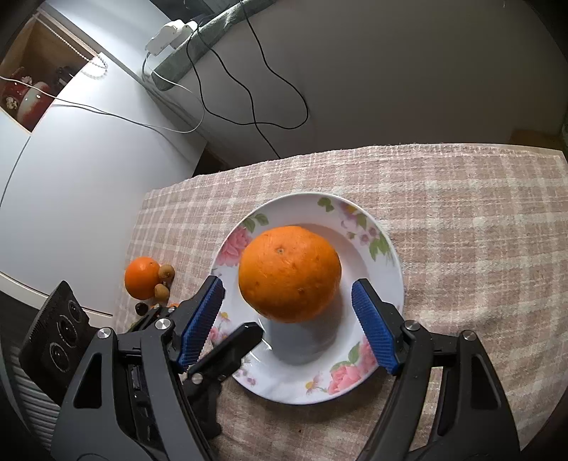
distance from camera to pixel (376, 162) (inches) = 8.1
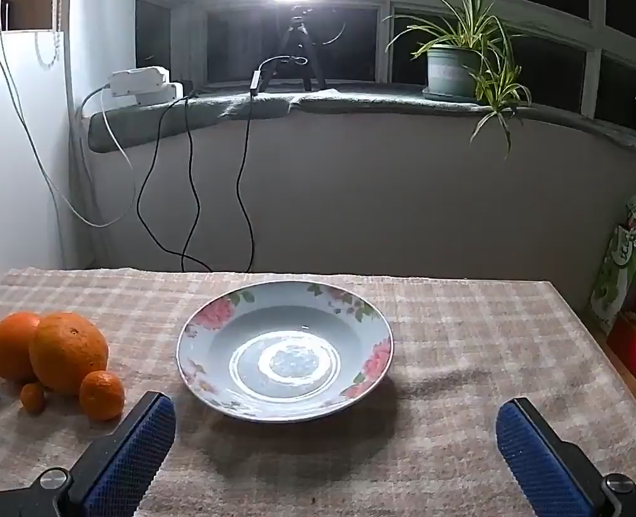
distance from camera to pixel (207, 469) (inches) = 8.9
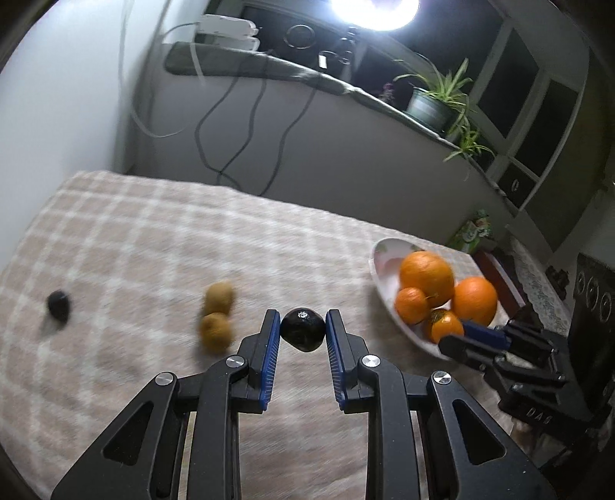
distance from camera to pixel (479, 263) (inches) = 31.4
